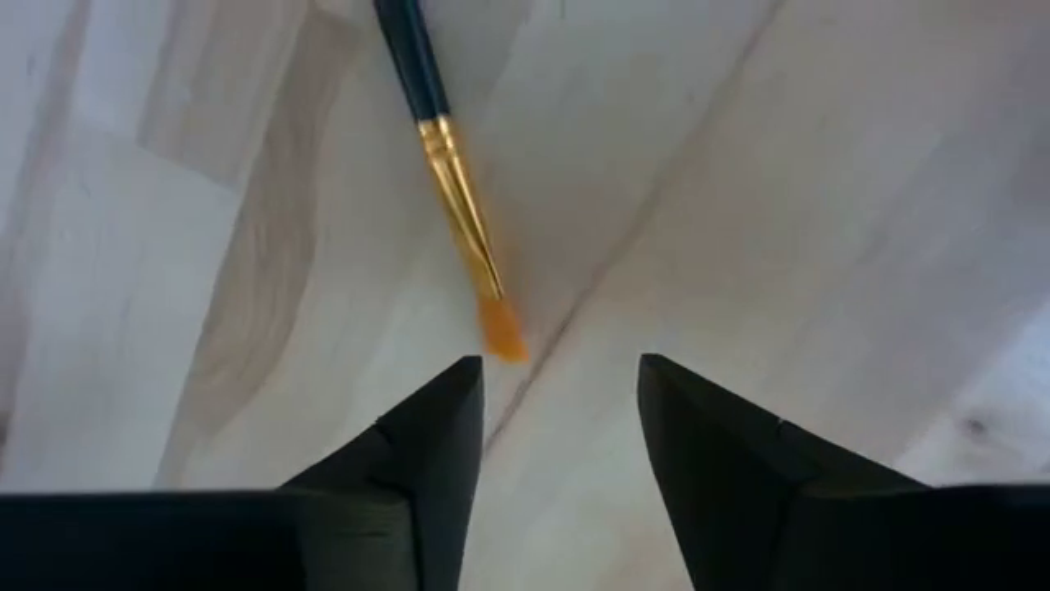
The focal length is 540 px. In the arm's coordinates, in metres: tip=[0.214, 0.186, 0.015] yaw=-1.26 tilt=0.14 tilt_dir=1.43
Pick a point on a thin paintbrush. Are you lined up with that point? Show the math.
Thin paintbrush: pixel (504, 337)
Going straight down, the gripper lands at: (577, 339)
Error right in the image ≈ -0.018 m
Error up in the image ≈ -0.001 m
Image right, in the arm's axes = (cos(yaw), sin(yaw)) = (cos(-1.26), sin(-1.26)) = (0.306, -0.952)
Image up, in the arm's axes = (-sin(yaw), cos(yaw)) = (0.952, 0.306)
Move = error right · image right + error up · image up = -0.018 · (0.306, -0.952) + (-0.001) · (0.952, 0.306) = (-0.006, 0.017) m
New position = tip + move = (0.214, 0.186) + (-0.006, 0.017) = (0.208, 0.203) m
Length of the move = √((-0.006)² + 0.017²) = 0.018 m
Lined up (within 0.02 m)? 0.018 < 0.02, so yes
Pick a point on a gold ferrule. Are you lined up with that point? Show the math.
Gold ferrule: pixel (447, 161)
Going straight down, the gripper lands at: (577, 339)
Error right in the image ≈ -0.031 m
Error up in the image ≈ 0.041 m
Image right, in the arm's axes = (cos(yaw), sin(yaw)) = (cos(-1.26), sin(-1.26)) = (0.306, -0.952)
Image up, in the arm's axes = (-sin(yaw), cos(yaw)) = (0.952, 0.306)
Move = error right · image right + error up · image up = -0.031 · (0.306, -0.952) + 0.041 · (0.952, 0.306) = (0.030, 0.042) m
New position = tip + move = (0.214, 0.186) + (0.030, 0.042) = (0.244, 0.228) m
Length of the move = √(0.030² + 0.042²) = 0.052 m
Lined up (within 0.02 m)? 0.052 ≥ 0.02, so no
